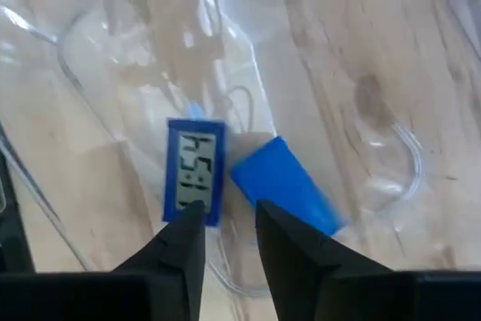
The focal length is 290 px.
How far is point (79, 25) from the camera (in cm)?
19.6
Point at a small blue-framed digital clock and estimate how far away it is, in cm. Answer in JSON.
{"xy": [197, 136], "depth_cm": 16.9}
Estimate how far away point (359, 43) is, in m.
0.172
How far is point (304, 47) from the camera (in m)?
0.176
